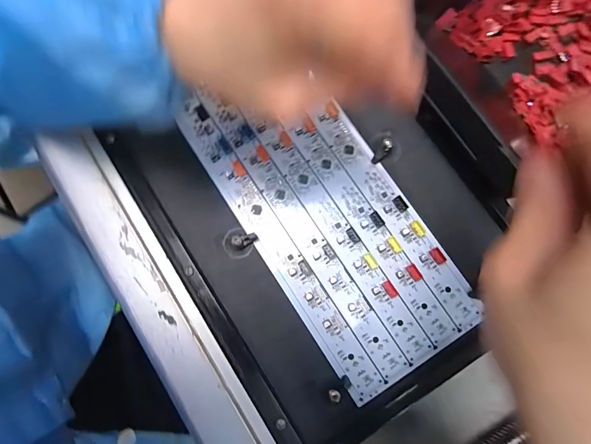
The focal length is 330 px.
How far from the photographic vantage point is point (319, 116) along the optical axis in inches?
10.84

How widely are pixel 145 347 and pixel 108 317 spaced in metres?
0.194

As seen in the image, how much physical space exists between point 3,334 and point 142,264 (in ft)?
0.386

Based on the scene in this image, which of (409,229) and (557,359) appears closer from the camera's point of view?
(557,359)

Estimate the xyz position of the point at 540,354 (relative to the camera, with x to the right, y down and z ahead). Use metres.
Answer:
(0.070, 0.038, 0.095)

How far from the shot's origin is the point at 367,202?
26.5 cm

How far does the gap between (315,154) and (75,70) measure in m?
0.171

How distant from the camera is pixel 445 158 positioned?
0.888ft

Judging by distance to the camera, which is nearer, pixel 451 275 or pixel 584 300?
pixel 584 300

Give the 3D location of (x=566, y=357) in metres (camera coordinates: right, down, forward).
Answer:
(0.073, 0.037, 0.090)

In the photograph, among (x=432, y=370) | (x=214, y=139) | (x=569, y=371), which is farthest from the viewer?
(x=214, y=139)

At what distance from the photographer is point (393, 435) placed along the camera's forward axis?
0.311 m

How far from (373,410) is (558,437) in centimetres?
17.1

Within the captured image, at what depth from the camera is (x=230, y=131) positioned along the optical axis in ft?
0.905

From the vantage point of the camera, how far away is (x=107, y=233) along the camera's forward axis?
25.3 cm

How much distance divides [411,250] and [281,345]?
0.123 meters

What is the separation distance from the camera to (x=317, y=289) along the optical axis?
0.839 ft

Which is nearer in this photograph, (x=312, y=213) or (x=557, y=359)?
(x=557, y=359)

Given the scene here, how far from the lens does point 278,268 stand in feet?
0.850

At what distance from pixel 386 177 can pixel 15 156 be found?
67.7 cm

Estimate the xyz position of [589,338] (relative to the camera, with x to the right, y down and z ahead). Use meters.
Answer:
(0.077, 0.030, 0.087)

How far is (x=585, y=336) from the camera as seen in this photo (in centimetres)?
8.8

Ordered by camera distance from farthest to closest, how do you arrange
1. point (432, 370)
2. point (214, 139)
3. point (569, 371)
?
point (214, 139), point (432, 370), point (569, 371)
